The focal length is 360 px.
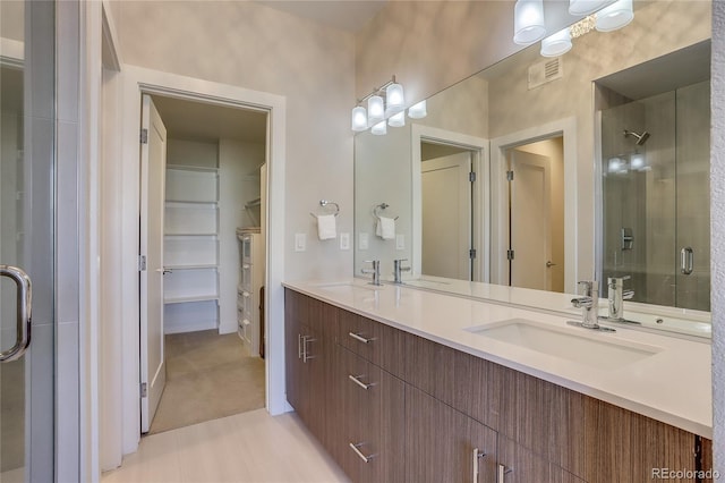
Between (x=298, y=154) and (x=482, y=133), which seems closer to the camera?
(x=482, y=133)

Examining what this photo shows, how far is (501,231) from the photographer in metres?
1.69

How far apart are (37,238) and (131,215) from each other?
0.89 metres

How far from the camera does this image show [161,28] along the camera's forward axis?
2.04 m

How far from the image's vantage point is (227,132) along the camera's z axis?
13.4 feet

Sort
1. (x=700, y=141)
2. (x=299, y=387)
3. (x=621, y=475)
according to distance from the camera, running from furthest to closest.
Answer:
(x=299, y=387) > (x=700, y=141) > (x=621, y=475)

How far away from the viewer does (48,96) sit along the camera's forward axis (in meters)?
1.11

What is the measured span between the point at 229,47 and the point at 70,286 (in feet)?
5.70

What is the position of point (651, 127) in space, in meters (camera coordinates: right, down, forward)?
(0.93, -0.37, 1.15)

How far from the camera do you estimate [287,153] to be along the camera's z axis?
7.88 ft

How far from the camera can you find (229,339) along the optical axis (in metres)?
4.06

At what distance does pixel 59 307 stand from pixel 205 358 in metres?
2.46

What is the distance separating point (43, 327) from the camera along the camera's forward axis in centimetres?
109

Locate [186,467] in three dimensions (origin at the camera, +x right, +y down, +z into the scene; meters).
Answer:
(-0.89, 1.14, 1.81)

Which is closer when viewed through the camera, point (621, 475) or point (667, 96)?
point (621, 475)

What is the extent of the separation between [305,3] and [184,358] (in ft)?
10.3

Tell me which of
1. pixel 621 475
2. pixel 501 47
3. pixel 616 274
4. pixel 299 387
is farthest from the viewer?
pixel 299 387

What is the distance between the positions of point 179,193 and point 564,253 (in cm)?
423

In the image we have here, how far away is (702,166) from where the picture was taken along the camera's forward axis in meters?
1.02

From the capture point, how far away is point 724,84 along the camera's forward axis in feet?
1.26

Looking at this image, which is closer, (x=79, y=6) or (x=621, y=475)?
(x=621, y=475)

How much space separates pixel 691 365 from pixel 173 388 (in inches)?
118

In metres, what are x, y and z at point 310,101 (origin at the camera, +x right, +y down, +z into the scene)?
(-0.36, -0.98, 2.51)
